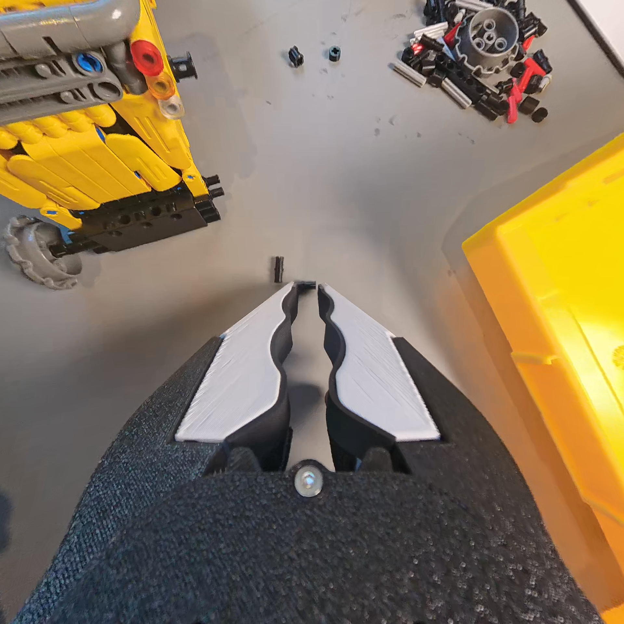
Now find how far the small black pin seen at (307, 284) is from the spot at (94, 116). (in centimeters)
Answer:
Approx. 11.2 cm
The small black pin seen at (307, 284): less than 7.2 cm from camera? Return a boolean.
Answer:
False
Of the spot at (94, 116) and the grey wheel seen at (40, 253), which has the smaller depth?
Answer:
The spot at (94, 116)
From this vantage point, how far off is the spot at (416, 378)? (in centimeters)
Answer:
Approx. 7.9 cm
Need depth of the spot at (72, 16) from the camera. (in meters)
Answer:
Approx. 0.063 m
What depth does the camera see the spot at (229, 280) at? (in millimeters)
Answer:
Approx. 163 mm
